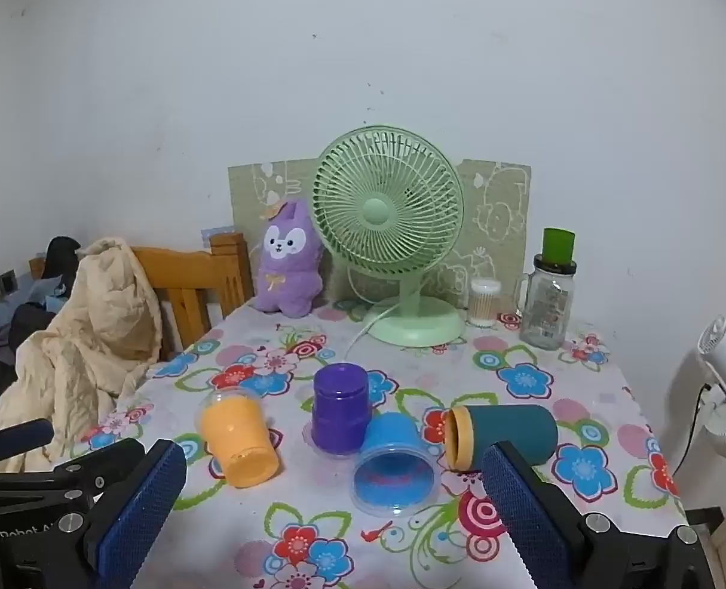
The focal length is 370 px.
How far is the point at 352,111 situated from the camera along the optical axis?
2.050 feet

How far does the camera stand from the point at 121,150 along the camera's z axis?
2.464 feet

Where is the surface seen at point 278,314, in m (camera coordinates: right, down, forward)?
(-0.162, 0.038, 0.689)

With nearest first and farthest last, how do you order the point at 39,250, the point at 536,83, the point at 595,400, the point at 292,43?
the point at 595,400, the point at 536,83, the point at 292,43, the point at 39,250

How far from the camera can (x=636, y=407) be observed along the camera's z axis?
385 millimetres

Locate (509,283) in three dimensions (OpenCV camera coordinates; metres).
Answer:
(0.280, -0.026, 0.665)

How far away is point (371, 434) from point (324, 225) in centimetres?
31.5

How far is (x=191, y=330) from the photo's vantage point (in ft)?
2.781

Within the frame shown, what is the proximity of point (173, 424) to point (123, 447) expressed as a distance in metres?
0.292

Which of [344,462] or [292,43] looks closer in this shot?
[344,462]

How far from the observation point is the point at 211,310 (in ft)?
2.772

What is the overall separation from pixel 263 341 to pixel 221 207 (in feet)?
1.136

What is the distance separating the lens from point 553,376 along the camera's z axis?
46.9 cm

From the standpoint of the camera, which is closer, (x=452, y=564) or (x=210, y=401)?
(x=452, y=564)

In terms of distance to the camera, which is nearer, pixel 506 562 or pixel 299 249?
pixel 506 562

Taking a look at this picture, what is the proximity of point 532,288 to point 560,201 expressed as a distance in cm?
19.2

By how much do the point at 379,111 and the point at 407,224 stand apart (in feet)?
0.946

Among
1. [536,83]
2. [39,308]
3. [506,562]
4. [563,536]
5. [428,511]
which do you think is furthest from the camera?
[39,308]

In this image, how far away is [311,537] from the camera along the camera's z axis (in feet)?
0.829

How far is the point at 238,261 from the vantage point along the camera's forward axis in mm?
738

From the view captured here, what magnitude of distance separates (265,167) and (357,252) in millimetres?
336

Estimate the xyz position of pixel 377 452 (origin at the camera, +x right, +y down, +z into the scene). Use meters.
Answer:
(0.013, 0.119, 0.260)

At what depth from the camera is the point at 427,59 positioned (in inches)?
21.99
